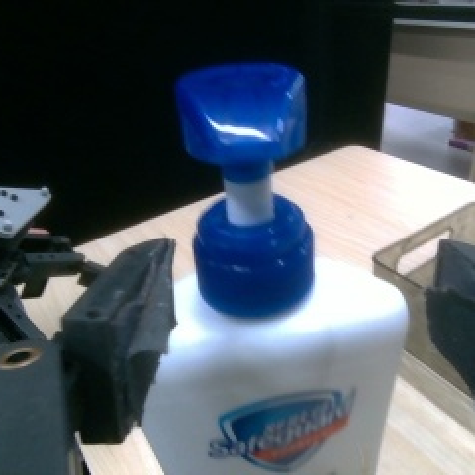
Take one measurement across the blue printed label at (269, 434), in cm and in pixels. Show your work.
Real span ≈ 4.7 cm
Edges: (209, 445), (347, 422)
Span in pixels = √((347 - 209)² + (445 - 422)²) = 140 px
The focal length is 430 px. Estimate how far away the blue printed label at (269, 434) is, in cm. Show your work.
Distance = focal length · real span / span in pixels = 430 · 4.7 / 140 = 14.4 cm
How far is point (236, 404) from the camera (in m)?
0.130
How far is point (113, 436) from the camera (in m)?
0.072
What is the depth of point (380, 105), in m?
1.467
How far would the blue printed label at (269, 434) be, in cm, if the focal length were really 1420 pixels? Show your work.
Distance = focal length · real span / span in pixels = 1420 · 4.7 / 140 = 47.7 cm
